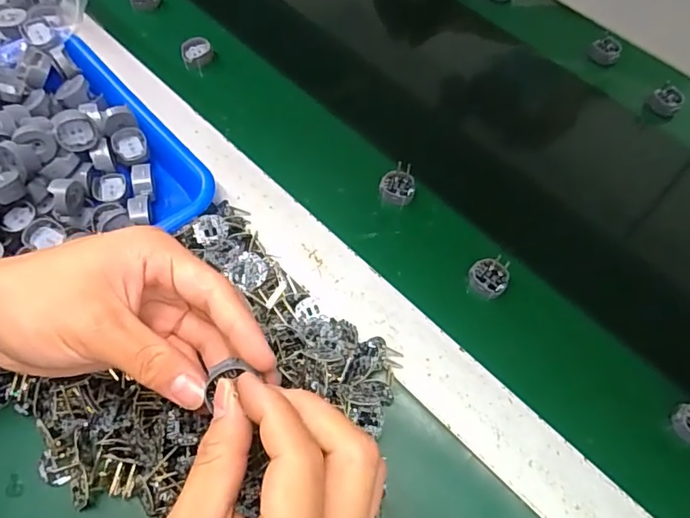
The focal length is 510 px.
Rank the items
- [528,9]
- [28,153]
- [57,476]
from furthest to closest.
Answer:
[528,9] → [28,153] → [57,476]

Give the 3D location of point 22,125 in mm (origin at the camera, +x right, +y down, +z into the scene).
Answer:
(-236, -98, 377)

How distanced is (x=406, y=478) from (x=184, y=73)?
0.412 m

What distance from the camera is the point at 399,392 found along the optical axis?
348 mm

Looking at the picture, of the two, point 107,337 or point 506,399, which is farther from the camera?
point 506,399

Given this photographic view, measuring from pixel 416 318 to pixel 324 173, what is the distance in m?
0.155

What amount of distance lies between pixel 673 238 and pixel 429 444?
21.13 inches

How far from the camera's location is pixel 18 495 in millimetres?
310

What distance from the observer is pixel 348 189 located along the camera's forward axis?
0.435 m

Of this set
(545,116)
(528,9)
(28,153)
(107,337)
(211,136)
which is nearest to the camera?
(107,337)

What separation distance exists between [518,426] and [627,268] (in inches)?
18.41

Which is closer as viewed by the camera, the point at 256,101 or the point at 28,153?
the point at 28,153

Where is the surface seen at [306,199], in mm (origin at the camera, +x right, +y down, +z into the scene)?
(-32, -50, 433)

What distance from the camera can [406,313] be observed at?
1.225ft

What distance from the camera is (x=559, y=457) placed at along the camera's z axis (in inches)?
13.02

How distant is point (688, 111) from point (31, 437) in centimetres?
81.4

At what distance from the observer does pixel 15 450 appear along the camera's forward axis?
32.2cm

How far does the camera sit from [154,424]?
0.973ft

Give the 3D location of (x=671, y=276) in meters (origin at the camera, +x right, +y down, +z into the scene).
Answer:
(0.424, 0.023, 0.669)

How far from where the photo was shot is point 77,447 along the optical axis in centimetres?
31.6

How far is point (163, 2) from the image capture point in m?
0.544

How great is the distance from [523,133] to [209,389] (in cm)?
85.5

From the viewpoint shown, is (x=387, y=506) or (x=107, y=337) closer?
(x=107, y=337)
